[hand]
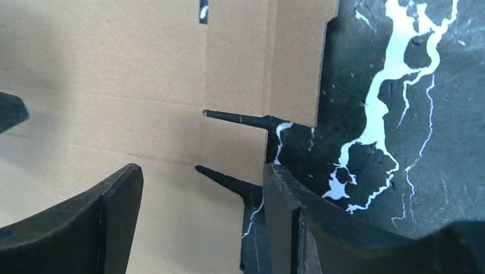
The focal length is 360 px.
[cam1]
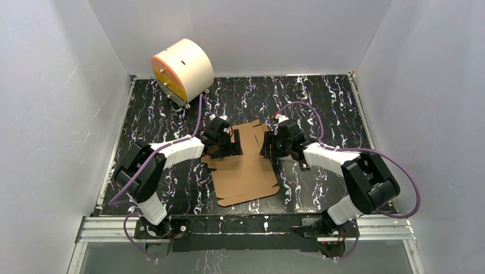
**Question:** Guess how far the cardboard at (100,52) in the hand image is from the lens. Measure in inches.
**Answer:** 7.3 in

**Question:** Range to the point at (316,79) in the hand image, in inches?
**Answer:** 6.1 in

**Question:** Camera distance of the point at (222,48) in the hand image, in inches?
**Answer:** 6.5 in

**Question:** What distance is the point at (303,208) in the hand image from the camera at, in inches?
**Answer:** 3.7 in

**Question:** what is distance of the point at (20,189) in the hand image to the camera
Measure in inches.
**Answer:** 9.0 in

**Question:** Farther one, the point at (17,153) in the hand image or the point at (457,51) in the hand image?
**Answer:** the point at (17,153) in the hand image

